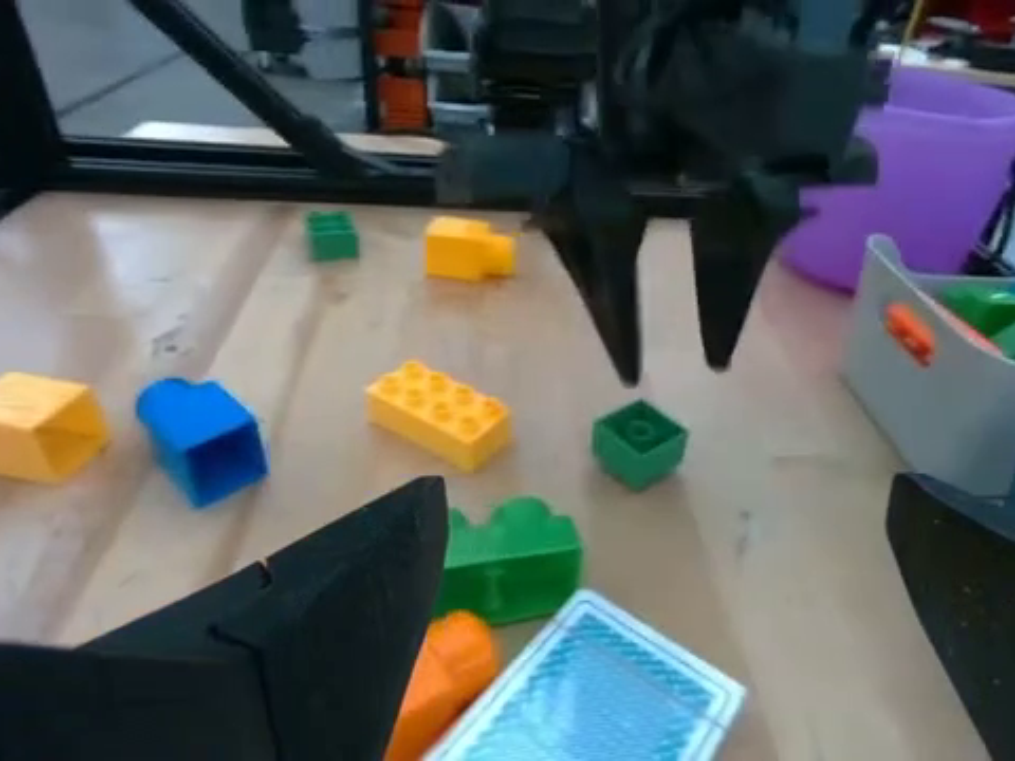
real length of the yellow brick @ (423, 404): 3 inches
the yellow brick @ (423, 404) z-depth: 12 inches
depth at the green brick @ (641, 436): 13 inches
